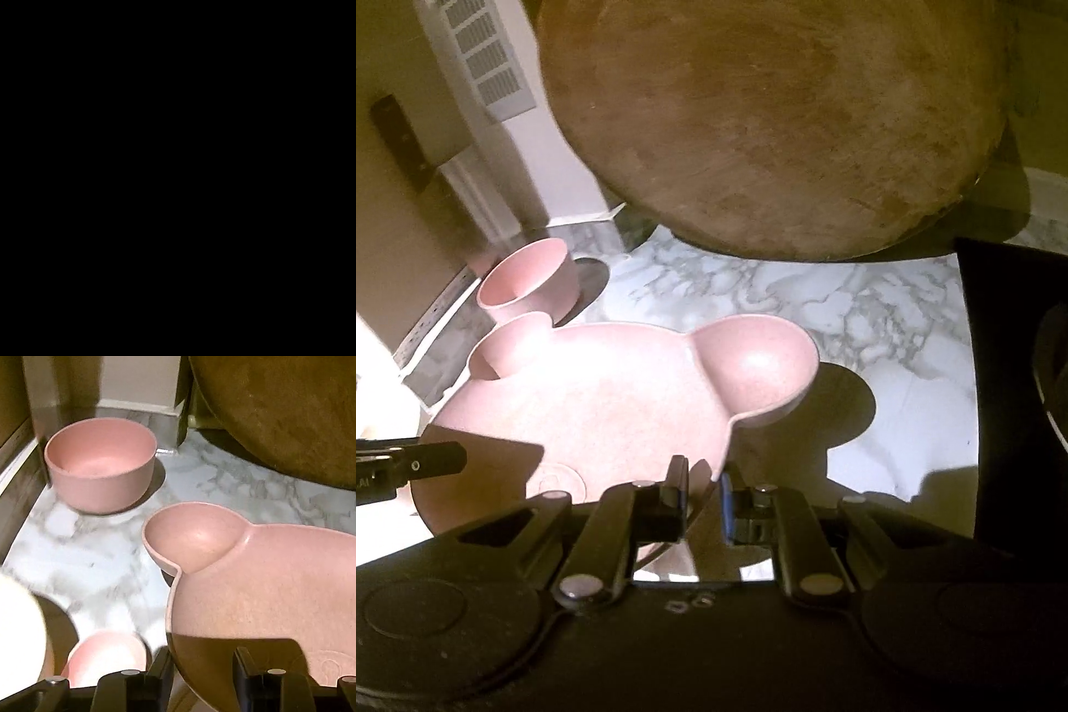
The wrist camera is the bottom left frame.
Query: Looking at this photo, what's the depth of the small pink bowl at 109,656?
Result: 0.236 m from the camera.
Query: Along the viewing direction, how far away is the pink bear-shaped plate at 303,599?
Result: Roughly 0.209 m.
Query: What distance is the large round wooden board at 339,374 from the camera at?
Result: The depth is 0.306 m.
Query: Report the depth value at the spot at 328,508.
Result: Around 0.391 m.
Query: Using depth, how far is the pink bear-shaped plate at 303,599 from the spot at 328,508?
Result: Just about 0.222 m.
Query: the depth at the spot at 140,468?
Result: Its depth is about 0.307 m.
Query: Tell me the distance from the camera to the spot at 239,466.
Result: That's 0.422 m.
